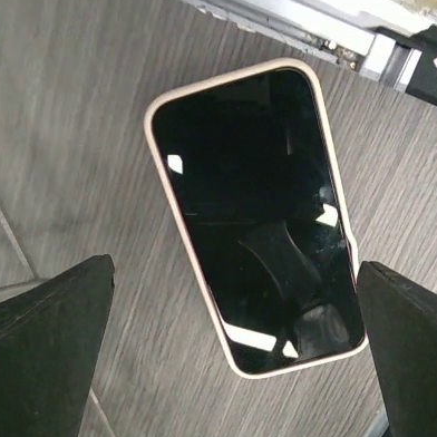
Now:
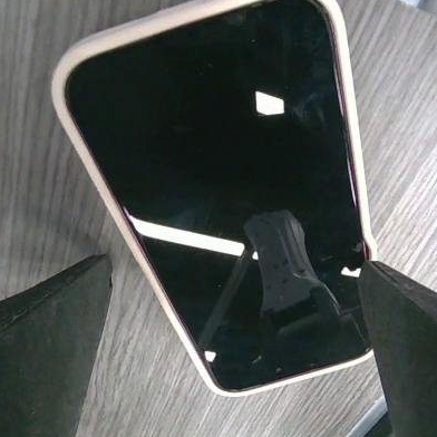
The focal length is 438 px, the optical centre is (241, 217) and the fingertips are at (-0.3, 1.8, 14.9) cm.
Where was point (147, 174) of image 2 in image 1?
[197, 181]
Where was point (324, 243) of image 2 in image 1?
[317, 239]
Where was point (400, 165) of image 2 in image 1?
[372, 185]
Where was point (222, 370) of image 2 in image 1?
[242, 352]
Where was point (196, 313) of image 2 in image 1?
[224, 294]
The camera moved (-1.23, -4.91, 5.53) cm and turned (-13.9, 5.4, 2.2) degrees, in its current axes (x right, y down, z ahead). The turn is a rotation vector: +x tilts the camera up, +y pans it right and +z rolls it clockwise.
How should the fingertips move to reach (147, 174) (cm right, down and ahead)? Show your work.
In image 1: (197, 181)
Lens distortion: small
Corrected for the turn = (197, 181) rotated by (13.9, -5.4, -2.2) degrees = (148, 71)
Disparity in y = 71 - 174 = -103 px
Pixels from centre = 71 - 217 = -146 px
Depth = (focal length * move down - pixels from centre * move ahead) / disparity = (438 * (-4.91) - (-146) * 5.53) / (-103) = (-2150.58 - (-807.38)) / (-103) = -1343.2 / (-103) = 13.0 cm
Right of the camera = (x - centre x) * depth / focal length = (147 - 241) * 13.0 / 438 = -2.8 cm
Down from the camera = (y - centre y) * depth / focal length = (174 - 217) * 13.0 / 438 = -1.3 cm
Offset = (right, down, depth) - fingertips = (-2.8, -1.3, 13.0) - (-0.3, 1.8, 14.9) = (-2.5, -3.1, -1.9) cm
Between the fingers? no
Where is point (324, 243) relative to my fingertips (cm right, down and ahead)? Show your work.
In image 1: (317, 239)
Lens distortion: small
Corrected for the turn = (317, 239) rotated by (13.9, -5.4, -2.2) degrees = (275, 130)
Disparity in y = 130 - 243 = -113 px
Pixels from centre = 130 - 217 = -87 px
Depth = (focal length * move down - pixels from centre * move ahead) / disparity = (438 * (-4.91) - (-87) * 5.53) / (-113) = (-2150.58 - (-481.11)) / (-113) = -1669.47 / (-113) = 14.8 cm
Right of the camera = (x - centre x) * depth / focal length = (324 - 241) * 14.8 / 438 = 2.8 cm
Down from the camera = (y - centre y) * depth / focal length = (243 - 217) * 14.8 / 438 = 0.9 cm
Offset = (right, down, depth) - fingertips = (2.8, 0.9, 14.8) - (-0.3, 1.8, 14.9) = (3.1, -0.9, -0.1) cm
Between the fingers? maybe
